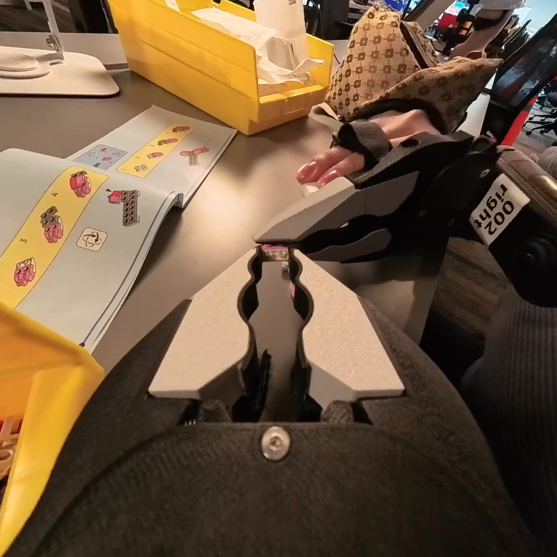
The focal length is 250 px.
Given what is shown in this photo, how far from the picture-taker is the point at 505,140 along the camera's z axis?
237.9 cm

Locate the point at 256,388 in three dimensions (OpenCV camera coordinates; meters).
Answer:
(-0.014, 0.069, 0.155)

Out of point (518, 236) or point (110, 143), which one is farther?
point (110, 143)

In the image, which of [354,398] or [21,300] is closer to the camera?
[354,398]

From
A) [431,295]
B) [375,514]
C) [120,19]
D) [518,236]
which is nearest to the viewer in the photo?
[375,514]

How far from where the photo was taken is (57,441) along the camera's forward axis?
8.4 cm

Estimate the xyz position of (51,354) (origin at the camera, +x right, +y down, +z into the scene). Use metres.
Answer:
(-0.084, 0.028, 0.091)

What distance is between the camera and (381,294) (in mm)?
228

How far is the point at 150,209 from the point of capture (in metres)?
0.198

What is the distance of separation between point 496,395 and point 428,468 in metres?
0.190

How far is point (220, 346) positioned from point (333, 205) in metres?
0.100

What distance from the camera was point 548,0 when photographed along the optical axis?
3.764 m

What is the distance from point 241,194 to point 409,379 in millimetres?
252

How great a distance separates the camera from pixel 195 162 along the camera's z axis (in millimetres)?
290

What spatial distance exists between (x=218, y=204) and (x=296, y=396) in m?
0.196

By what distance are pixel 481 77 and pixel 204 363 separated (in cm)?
60.7

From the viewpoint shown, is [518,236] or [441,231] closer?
[518,236]

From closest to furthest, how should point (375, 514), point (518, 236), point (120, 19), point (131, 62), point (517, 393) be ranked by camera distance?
point (375, 514), point (518, 236), point (517, 393), point (120, 19), point (131, 62)

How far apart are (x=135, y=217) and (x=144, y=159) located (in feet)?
0.400

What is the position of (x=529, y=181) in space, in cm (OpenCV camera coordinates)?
(14.6, -5.7, 14.2)

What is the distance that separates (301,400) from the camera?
0.157 meters

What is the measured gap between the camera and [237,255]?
0.219 metres

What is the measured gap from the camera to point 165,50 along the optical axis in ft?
1.135
